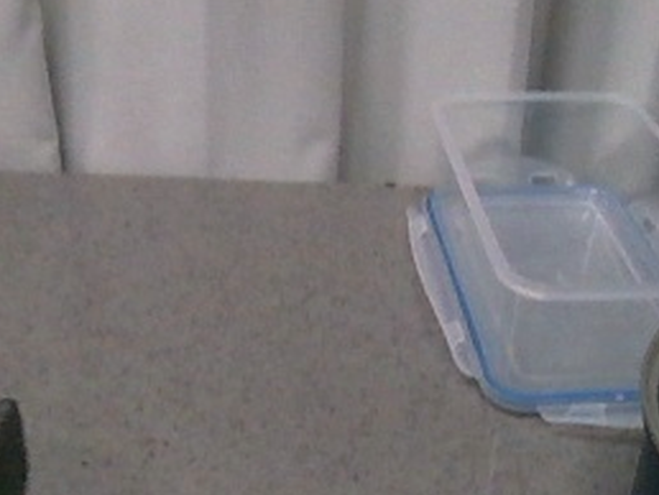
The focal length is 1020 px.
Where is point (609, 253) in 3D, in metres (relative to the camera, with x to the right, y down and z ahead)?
(0.167, 0.003, 0.625)

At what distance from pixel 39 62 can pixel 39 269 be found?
142 millimetres

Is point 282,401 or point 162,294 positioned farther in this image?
point 162,294

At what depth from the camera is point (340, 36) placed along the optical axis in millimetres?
633

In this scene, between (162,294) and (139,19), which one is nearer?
(162,294)

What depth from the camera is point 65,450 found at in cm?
46.7

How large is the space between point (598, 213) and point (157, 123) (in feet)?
0.957

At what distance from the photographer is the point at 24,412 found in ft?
1.600

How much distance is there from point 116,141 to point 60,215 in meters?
0.067

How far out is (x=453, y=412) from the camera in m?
0.495

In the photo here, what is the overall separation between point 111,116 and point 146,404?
0.240 m

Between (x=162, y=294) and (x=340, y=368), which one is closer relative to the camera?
(x=340, y=368)

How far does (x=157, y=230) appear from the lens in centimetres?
62.9

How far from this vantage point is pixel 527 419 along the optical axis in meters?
0.494

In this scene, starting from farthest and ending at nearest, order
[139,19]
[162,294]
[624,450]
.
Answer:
[139,19] → [162,294] → [624,450]

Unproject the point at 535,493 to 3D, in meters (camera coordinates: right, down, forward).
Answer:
(0.089, 0.107, 0.453)

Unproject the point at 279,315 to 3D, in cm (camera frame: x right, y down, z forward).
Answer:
(-2.8, 3.6, 55.9)

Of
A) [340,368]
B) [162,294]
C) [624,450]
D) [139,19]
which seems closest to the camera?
[624,450]

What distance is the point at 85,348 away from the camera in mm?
530

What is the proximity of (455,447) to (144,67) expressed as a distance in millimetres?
318

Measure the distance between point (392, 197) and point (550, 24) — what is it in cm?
15.3

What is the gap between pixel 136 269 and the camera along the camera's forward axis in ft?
1.949

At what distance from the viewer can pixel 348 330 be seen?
549mm
